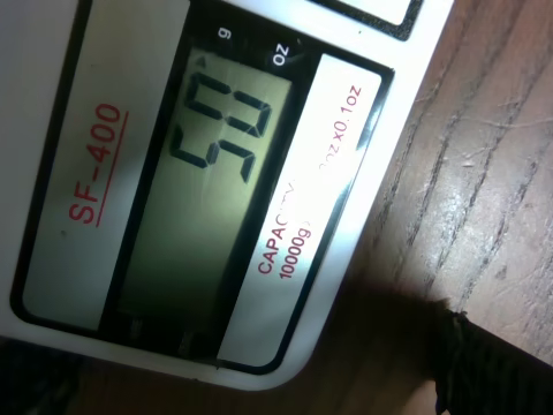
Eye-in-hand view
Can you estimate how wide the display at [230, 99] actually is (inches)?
About 0.7 in, judging by the image.
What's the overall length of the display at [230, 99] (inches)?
Looks like 2.1 in.
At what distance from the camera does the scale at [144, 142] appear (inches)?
Estimated at 2.8 in.
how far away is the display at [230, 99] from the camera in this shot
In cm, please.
Estimated at 7.0 cm.
